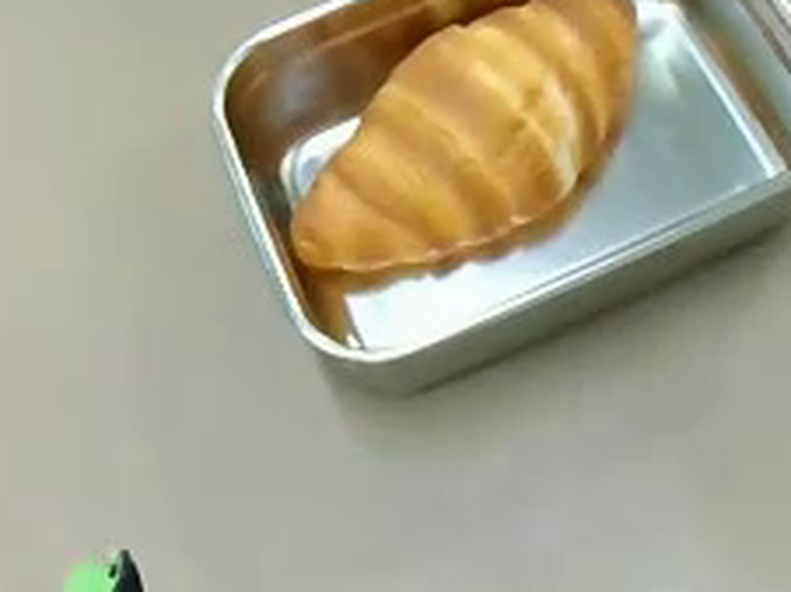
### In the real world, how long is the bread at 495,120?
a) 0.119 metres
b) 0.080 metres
a

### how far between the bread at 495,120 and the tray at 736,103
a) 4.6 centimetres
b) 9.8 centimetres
b

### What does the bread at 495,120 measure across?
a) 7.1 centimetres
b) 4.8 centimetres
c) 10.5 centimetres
a

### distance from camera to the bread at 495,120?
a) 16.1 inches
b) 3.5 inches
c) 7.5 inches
a

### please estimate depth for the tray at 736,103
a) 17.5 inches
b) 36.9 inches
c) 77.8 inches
a

